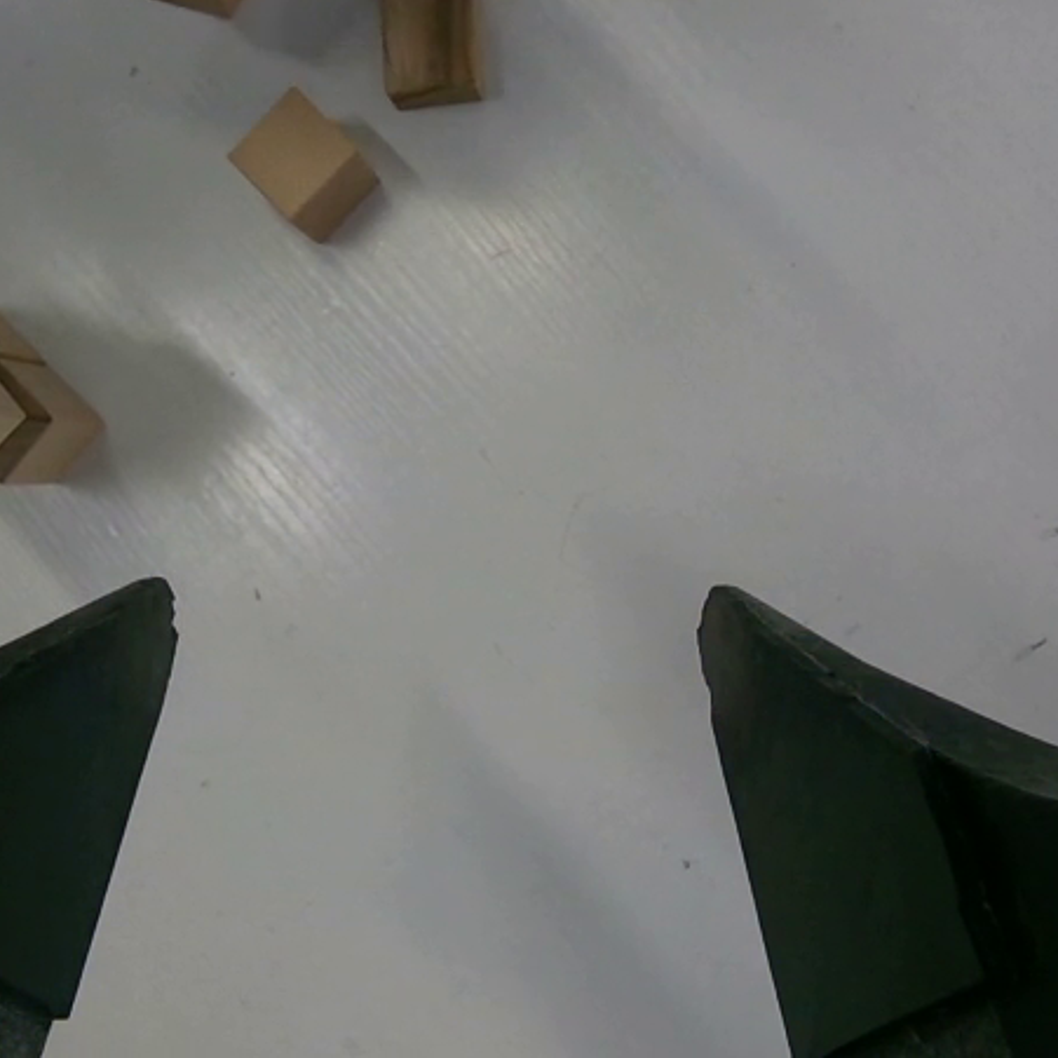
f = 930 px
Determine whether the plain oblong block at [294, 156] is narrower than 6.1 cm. yes
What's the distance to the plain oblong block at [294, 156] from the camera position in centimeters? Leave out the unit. 27.6
